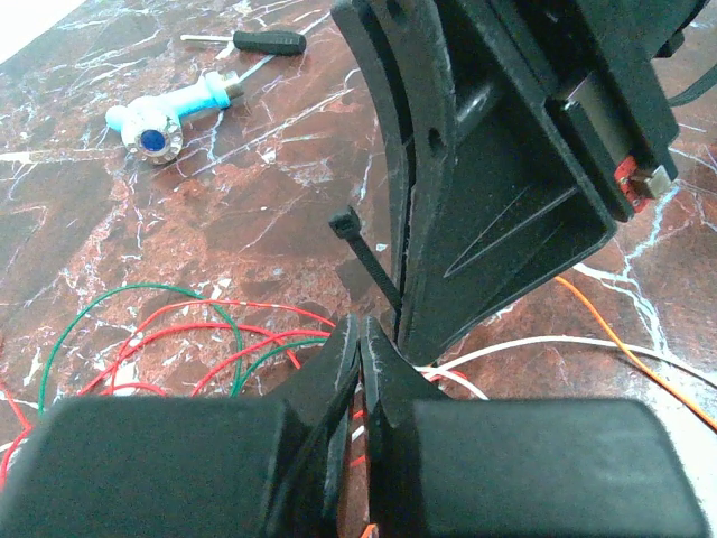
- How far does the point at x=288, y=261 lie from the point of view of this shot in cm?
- Close to 24.4 centimetres.
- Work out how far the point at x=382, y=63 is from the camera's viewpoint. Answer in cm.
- 12.7 centimetres or so.
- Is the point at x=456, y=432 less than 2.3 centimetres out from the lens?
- No.
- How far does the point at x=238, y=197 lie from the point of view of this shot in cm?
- It's 28.3 centimetres away.
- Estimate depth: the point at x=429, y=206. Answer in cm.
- Somewhere near 12.7 centimetres.
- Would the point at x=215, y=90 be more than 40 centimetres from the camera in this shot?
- No.
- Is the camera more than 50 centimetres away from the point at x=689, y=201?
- No.
